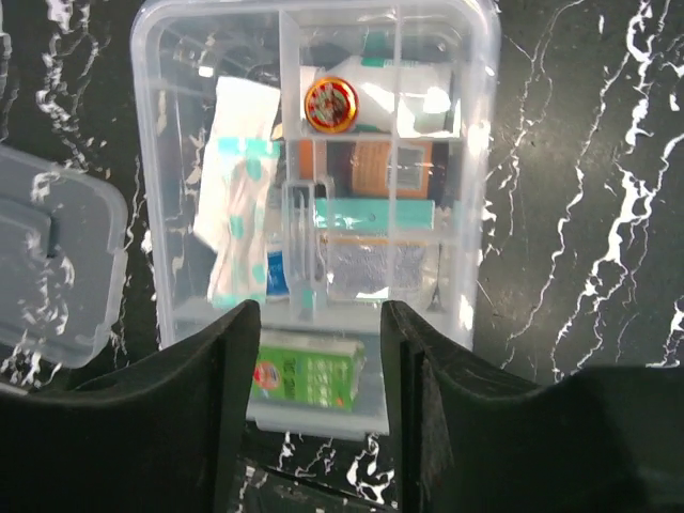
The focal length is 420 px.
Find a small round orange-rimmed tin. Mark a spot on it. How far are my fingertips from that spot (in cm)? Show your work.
Where the fingertips would meet: at (319, 307), depth ≈ 14.9 cm
Small round orange-rimmed tin: at (331, 100), depth ≈ 19.5 cm
Forward = object depth − fingertip depth = 19.5 − 14.9 = 4.6 cm
Right of the fingertips ≈ 0.3 cm
Down from the fingertips ≈ -9.1 cm
Straight-line distance = √(forward² + right² + down²) = √(4.6² + 0.3² + (-9.1)²) = 10.2 cm
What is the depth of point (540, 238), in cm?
30.2
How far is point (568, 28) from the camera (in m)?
0.268
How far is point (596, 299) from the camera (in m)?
0.306
